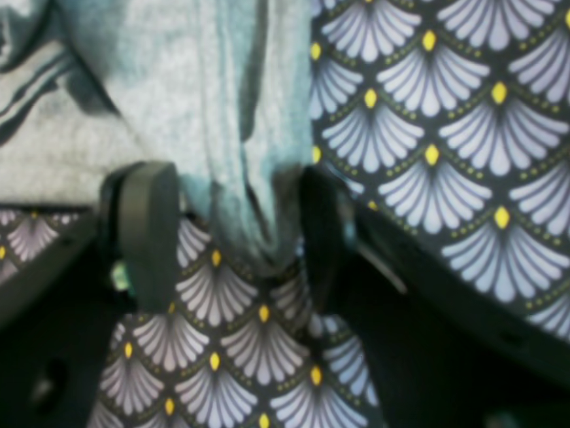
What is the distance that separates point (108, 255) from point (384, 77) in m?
0.112

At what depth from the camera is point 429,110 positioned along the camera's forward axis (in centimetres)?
13.2

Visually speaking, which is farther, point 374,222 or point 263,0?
point 263,0

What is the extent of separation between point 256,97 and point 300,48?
0.021 m

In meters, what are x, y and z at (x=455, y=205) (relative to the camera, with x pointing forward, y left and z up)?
(0.128, -0.056, 0.003)

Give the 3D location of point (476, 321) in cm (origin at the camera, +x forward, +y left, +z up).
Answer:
(6.1, -3.0, -1.7)

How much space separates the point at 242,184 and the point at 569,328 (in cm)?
10.8

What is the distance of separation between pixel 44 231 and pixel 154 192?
0.362 feet

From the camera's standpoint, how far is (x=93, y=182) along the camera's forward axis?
0.131m

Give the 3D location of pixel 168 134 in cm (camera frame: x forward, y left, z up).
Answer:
(11.8, 4.0, 2.7)

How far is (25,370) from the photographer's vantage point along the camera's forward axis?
5.5 cm

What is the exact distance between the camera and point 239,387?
13.4cm

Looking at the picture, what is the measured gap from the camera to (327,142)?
0.453 ft

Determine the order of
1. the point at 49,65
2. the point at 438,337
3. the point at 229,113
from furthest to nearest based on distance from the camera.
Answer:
1. the point at 49,65
2. the point at 229,113
3. the point at 438,337

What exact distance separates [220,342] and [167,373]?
0.026 m

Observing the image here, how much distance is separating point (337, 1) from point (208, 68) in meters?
0.062

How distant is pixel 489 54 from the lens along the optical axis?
12.8 cm

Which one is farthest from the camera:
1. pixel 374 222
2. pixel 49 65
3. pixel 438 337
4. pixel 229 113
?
pixel 49 65

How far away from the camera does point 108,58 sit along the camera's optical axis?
135mm

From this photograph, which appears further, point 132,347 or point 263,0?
point 132,347

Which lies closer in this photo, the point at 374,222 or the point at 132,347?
the point at 374,222

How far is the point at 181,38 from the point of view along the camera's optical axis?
0.128 m

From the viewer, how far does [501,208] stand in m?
0.125
